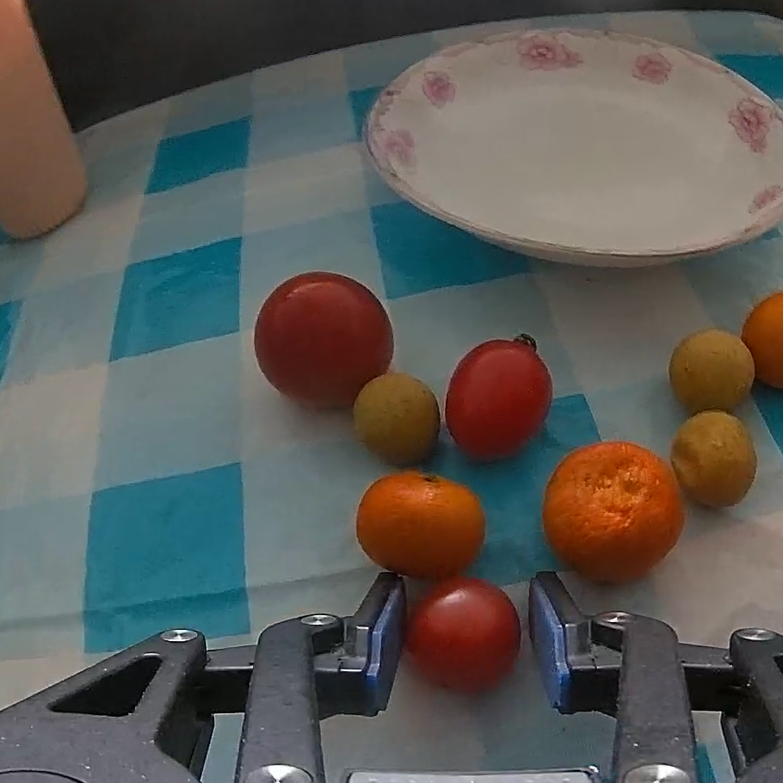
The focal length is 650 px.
Q: I'm curious, is the big red tomato near (323, 338) narrower than 0.07 m? Return a boolean.
A: True
Q: If the robot picked up the small red tomato near (465, 644), would it need to carry it left or right to reach the big red tomato near (323, 338)?
A: left
Q: With the empty white floral plate near (758, 121) as the goal, is the required motion of the small red tomato near (465, 644) to the left or to the right in the image?
A: right
Q: If the gripper picked up the empty white floral plate near (758, 121), would it bring it closer to the camera or farther from the camera to place it at the small red tomato near (465, 644)?
A: closer
